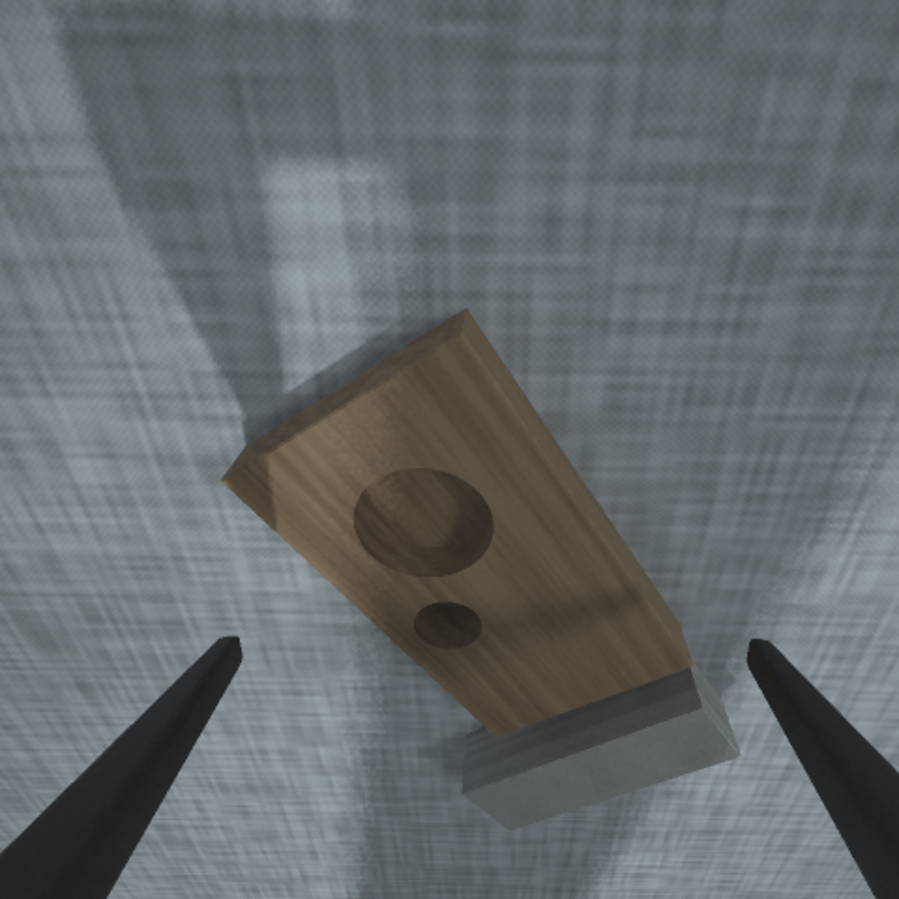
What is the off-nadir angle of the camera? 32 deg
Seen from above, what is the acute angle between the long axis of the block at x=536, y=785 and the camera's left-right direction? 37 deg
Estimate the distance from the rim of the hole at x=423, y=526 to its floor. 0.01 m
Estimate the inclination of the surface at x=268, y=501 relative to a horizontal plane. 0 deg
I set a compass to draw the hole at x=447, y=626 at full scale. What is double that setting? 0.02 m
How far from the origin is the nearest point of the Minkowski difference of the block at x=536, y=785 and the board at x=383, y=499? 0.01 m
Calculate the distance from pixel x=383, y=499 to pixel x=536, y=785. 0.11 m
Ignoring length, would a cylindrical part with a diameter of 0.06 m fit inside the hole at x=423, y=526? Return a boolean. false
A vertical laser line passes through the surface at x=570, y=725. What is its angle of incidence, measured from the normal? 90 deg
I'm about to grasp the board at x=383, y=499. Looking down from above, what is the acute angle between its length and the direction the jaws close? 57 deg
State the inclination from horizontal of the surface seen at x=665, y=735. 1 deg
